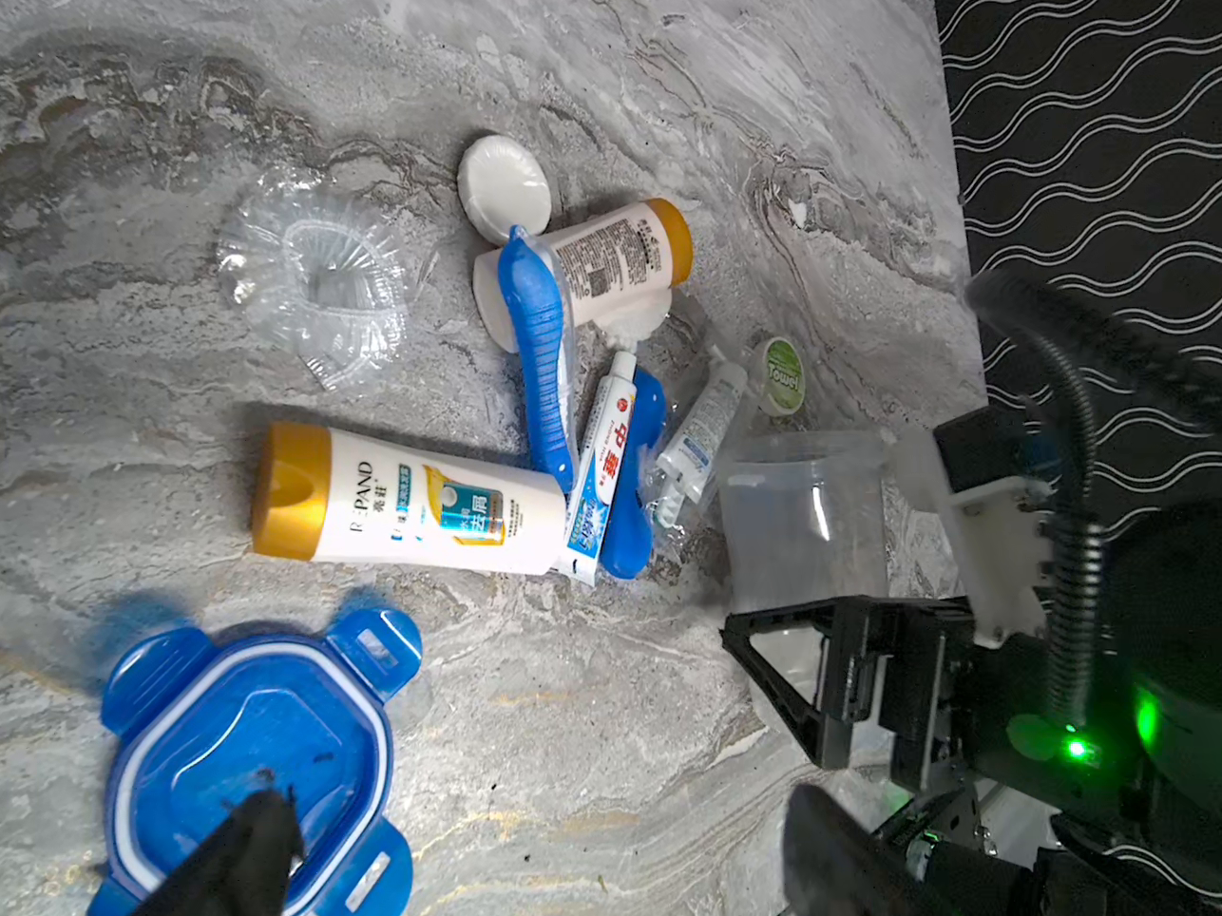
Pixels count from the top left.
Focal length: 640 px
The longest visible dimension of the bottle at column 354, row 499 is 11.8 cm.
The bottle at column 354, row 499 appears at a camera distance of 21.5 cm.
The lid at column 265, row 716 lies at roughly 21.2 cm from the camera.
